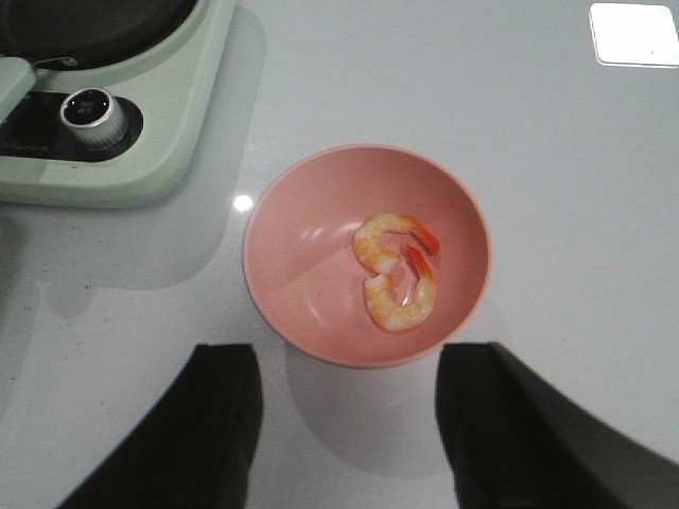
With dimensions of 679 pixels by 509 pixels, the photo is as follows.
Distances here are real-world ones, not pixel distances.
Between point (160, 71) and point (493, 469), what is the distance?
13.16 inches

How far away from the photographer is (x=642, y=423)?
11.54 inches

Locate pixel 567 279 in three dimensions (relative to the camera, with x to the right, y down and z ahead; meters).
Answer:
(0.146, 0.024, 0.333)

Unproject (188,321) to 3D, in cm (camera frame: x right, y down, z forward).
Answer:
(-9.3, 5.0, 33.1)

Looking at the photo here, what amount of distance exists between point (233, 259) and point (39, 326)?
0.415 ft

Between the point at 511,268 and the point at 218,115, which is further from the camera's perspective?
the point at 218,115

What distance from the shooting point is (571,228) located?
1.148 ft

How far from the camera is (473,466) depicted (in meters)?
0.090

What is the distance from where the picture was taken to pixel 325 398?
307 millimetres

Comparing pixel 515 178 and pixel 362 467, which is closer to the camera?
pixel 362 467

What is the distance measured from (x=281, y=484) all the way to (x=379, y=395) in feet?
0.237

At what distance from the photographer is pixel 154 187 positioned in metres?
0.322

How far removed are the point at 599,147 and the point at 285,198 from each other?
233 millimetres

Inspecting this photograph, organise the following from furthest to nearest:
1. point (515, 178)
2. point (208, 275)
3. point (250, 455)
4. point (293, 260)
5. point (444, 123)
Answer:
point (444, 123)
point (515, 178)
point (208, 275)
point (293, 260)
point (250, 455)

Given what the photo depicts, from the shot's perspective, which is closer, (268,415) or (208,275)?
(268,415)

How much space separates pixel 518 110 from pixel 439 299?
0.176m

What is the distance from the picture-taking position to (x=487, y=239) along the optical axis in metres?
0.286

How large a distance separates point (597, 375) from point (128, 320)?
0.285 meters

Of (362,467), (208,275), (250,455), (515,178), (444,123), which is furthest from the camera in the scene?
(444,123)

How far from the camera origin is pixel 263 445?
295mm

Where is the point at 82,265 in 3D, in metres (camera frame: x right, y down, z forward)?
(-0.169, 0.016, 0.350)

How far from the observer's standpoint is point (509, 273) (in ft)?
1.106

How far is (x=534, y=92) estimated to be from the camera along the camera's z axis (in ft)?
1.325
